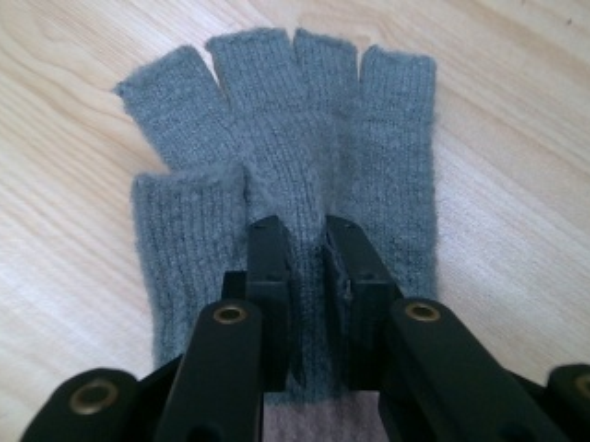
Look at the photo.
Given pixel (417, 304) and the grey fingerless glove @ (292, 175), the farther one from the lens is the grey fingerless glove @ (292, 175).
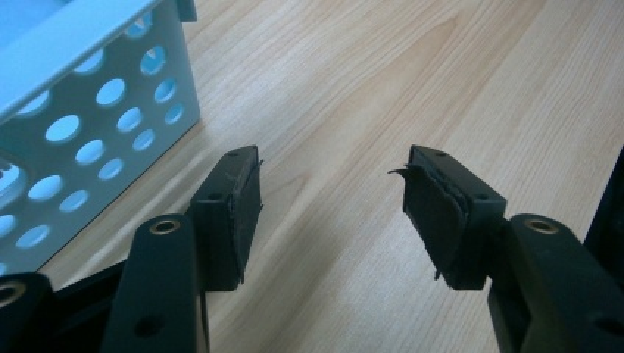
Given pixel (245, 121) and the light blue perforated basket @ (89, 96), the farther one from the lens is pixel (245, 121).
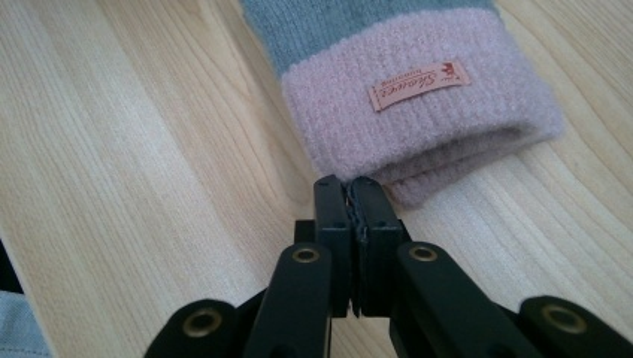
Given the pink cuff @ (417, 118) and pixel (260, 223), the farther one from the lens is pixel (260, 223).
